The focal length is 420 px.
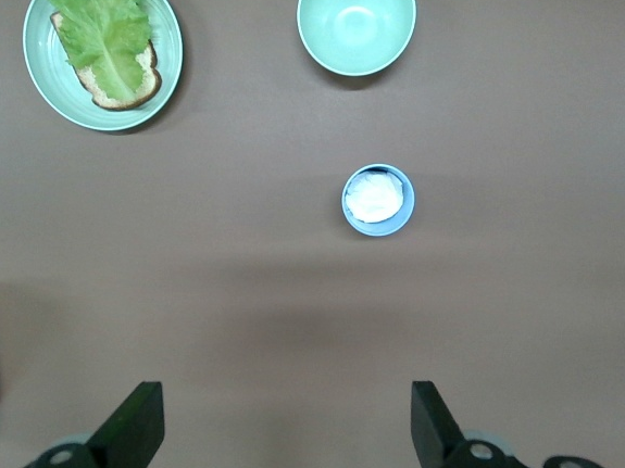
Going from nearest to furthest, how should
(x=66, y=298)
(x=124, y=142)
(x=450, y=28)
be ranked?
(x=450, y=28)
(x=124, y=142)
(x=66, y=298)

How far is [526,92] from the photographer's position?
20.88 inches

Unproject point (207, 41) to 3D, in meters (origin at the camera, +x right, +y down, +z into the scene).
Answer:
(-0.135, -0.247, 0.536)

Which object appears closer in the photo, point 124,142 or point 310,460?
point 124,142

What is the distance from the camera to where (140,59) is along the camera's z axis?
527mm

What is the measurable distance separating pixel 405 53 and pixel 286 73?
0.504 ft

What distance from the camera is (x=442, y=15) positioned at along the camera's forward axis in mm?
519

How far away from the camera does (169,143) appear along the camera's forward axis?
0.56 m

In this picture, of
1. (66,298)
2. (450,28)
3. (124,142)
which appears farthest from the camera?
(66,298)

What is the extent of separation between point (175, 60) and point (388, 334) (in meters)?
0.46

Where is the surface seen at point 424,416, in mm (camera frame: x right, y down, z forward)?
(35, 57, 131)

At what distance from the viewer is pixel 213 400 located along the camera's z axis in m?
0.62

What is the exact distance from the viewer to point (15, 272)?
1.962ft

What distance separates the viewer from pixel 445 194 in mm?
556

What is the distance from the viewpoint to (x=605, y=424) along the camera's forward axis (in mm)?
602

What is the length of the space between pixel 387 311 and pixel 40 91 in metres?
0.54

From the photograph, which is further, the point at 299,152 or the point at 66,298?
the point at 66,298

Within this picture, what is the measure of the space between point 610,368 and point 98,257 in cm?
73.8

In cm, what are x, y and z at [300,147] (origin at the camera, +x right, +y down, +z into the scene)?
(-1.6, -11.4, 55.4)

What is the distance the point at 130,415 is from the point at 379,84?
49.9cm

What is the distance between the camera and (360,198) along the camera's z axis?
53.9 cm

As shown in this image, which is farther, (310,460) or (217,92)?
(310,460)

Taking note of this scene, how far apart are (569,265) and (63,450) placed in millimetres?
616
